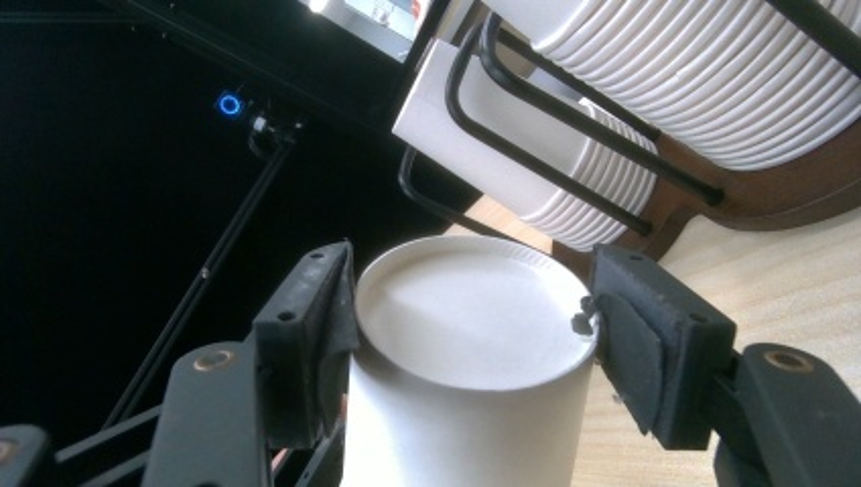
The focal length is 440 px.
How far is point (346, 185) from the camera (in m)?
1.456
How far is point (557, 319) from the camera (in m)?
0.096
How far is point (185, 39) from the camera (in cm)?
126.4
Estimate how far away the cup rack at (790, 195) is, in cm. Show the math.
Real span ≈ 14.9 cm
Opposite edges: (444, 98), (840, 214)
Apparent span = √((840 − 444)² + (214 − 98)²) = 413 px
Distance from the camera = focal length × real span / apparent span = 440 × 14.9 / 413 = 15.9 cm
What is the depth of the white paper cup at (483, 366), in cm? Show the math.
Real span ≈ 4.7 cm
Opposite edges: (353, 357), (590, 375)
Apparent span = √((590 − 353)² + (375 − 357)²) = 238 px
Distance from the camera = focal length × real span / apparent span = 440 × 4.7 / 238 = 8.7 cm
